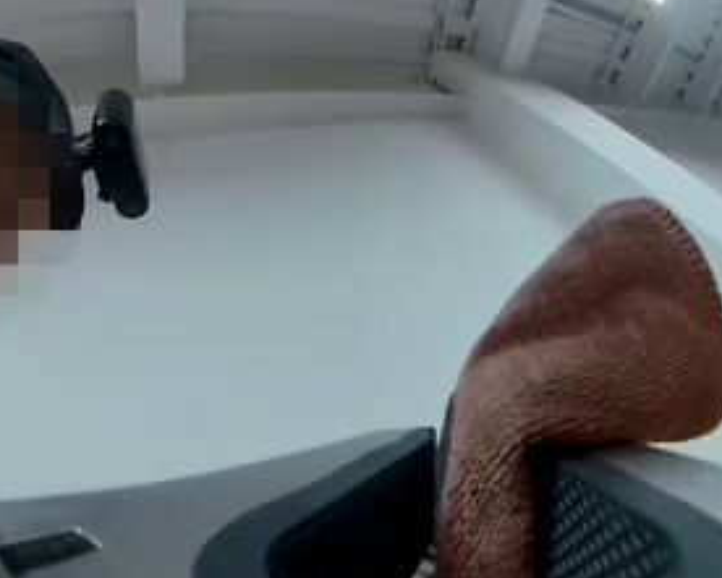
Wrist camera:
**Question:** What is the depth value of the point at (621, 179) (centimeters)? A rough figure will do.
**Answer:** 110

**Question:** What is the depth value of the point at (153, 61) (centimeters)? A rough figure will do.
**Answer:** 109

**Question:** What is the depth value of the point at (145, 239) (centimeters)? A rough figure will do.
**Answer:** 89

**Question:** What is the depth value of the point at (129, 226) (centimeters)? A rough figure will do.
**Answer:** 90

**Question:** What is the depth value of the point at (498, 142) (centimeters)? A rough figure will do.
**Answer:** 152

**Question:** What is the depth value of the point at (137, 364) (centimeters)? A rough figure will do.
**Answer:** 70

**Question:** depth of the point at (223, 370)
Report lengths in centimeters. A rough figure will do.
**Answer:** 72

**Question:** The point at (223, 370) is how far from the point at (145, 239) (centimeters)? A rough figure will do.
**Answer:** 38

